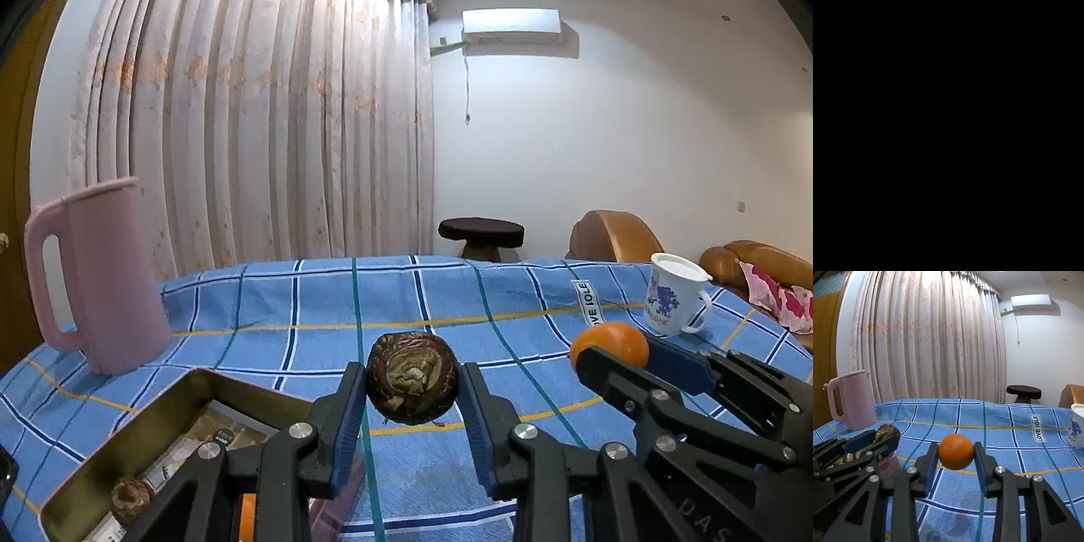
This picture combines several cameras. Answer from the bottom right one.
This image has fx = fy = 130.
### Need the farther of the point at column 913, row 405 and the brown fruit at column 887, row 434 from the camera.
the point at column 913, row 405

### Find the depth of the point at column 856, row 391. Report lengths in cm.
36.8 cm

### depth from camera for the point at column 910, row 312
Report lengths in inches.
38.2 in

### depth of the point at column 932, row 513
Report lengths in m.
0.127 m

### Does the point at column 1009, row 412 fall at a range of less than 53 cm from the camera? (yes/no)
yes

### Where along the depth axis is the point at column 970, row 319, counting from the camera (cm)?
146.6 cm

